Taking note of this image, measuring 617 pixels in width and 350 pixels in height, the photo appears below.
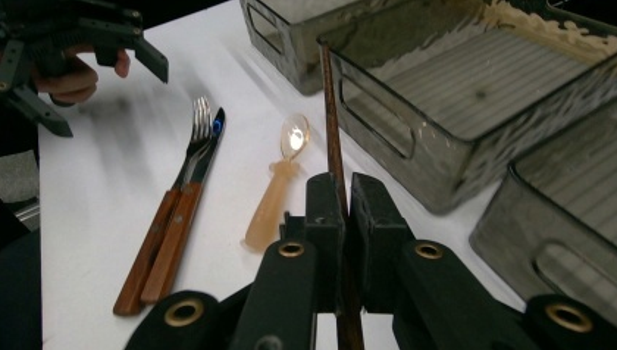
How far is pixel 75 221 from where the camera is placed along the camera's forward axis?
0.877ft

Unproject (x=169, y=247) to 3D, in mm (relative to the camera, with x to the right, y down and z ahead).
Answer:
(-98, 51, 224)

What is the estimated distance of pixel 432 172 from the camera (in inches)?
7.94

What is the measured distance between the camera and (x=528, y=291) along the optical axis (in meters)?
0.176

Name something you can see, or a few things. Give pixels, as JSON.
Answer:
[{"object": "thin brown chopstick", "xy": [329, 109]}]

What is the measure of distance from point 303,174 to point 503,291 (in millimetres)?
159

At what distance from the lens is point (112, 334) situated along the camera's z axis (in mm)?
202

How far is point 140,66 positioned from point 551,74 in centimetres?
47.5

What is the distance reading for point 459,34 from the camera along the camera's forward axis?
34.6 centimetres

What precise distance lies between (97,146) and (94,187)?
60mm

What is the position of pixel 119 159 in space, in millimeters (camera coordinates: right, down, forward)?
(-183, -15, 310)

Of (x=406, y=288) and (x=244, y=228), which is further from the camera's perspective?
(x=244, y=228)

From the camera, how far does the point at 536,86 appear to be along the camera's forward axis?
29.8 centimetres

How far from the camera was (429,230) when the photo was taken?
21.8cm

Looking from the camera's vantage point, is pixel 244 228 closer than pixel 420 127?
No

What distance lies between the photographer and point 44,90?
0.298m

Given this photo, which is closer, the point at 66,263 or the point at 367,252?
the point at 367,252

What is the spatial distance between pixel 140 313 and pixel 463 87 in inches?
13.02
